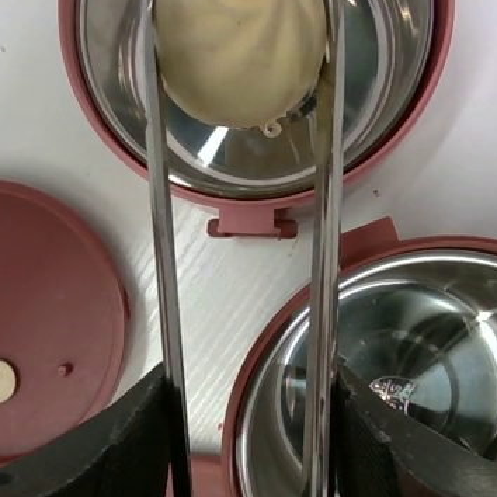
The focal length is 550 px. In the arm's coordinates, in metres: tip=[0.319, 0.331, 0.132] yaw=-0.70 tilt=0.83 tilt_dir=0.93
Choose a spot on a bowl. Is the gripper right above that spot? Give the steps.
Bowl: at (237, 171)
Going straight down, the gripper lands at: (255, 360)
Error right in the picture: about -0.013 m
Error up in the picture: about 0.077 m
Picture right, in the arm's axes = (cos(yaw), sin(yaw)) = (cos(-0.70), sin(-0.70)) = (0.765, -0.644)
Picture up, in the arm's axes = (-sin(yaw), cos(yaw)) = (0.644, 0.765)
Move = error right * picture right + error up * picture up = -0.013 * (0.765, -0.644) + 0.077 * (0.644, 0.765) = (0.040, 0.067) m
Goal = tip + move = (0.319, 0.331) + (0.040, 0.067) = (0.359, 0.398) m
Length of the move = sqrt(0.040^2 + 0.067^2) = 0.078 m
Lined up (within 0.02 m)? 0.078 >= 0.02, so no
